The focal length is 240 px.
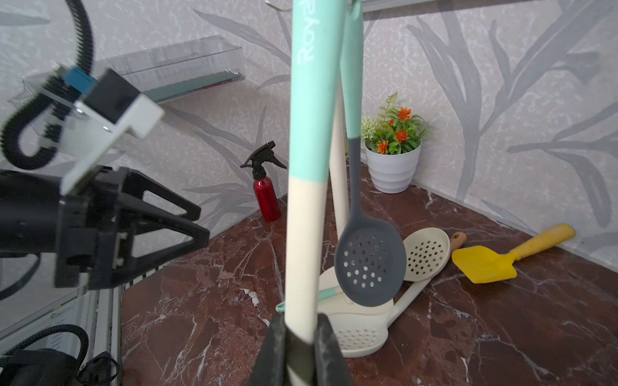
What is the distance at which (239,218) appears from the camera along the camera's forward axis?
2.391 ft

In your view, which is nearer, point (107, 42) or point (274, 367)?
point (274, 367)

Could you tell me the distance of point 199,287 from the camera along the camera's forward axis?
0.495m

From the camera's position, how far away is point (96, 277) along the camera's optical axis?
0.541 feet

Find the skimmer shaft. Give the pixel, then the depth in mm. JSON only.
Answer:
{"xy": [305, 195], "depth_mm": 68}

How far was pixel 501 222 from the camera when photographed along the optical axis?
50.1cm

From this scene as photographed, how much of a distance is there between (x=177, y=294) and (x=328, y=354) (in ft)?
1.728

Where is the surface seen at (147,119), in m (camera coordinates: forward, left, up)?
(0.182, 0.129, 0.055)

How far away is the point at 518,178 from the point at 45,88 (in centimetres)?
67.0

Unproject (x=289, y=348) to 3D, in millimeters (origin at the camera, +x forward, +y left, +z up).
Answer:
(80, 7, -48)

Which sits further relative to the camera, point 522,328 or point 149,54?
point 149,54

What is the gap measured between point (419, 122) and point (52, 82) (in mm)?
620

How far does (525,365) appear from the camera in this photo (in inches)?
12.78

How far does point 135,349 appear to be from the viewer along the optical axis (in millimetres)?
414

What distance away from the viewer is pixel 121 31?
425 mm

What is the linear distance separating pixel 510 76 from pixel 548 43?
0.186 ft

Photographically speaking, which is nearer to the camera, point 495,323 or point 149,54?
point 495,323

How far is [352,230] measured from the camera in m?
0.313
